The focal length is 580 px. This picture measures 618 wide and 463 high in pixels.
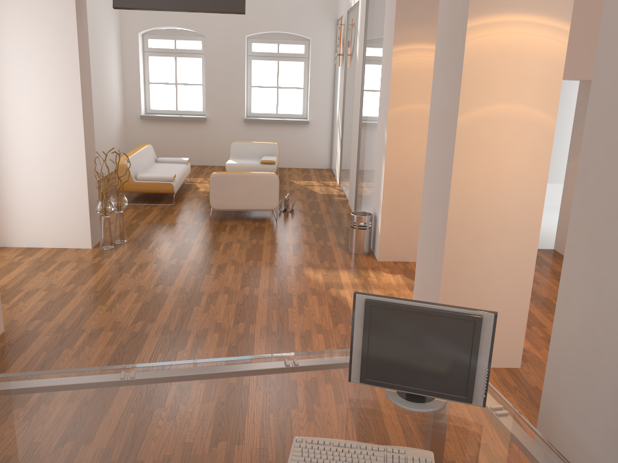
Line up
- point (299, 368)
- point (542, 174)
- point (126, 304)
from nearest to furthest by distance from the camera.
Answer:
point (299, 368) → point (542, 174) → point (126, 304)

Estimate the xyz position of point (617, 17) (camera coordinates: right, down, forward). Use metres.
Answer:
(1.02, -0.71, 1.92)

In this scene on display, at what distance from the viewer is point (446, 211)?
3.80 meters

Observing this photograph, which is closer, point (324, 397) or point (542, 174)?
point (324, 397)

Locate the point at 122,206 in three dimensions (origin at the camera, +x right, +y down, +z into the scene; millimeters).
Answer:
(-2093, -279, 6497)

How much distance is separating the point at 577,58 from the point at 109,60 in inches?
320

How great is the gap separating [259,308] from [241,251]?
64.3 inches

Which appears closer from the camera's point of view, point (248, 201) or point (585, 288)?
point (585, 288)

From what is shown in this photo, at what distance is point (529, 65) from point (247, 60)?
9.17 metres

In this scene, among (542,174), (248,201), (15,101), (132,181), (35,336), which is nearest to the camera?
(542,174)

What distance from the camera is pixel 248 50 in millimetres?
11896

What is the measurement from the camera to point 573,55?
19.1ft

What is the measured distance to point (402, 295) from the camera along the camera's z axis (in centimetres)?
536

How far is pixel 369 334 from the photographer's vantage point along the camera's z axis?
7.18ft

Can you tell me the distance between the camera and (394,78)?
581 centimetres

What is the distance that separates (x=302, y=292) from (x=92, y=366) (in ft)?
6.72

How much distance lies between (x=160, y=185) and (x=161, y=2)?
2972 millimetres

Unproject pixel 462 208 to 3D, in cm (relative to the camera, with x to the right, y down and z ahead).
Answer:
(100, -15, 376)

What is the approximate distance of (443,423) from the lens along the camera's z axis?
211cm

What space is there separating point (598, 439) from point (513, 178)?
2064mm

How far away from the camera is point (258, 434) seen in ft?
6.58

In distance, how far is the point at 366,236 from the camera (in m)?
6.46
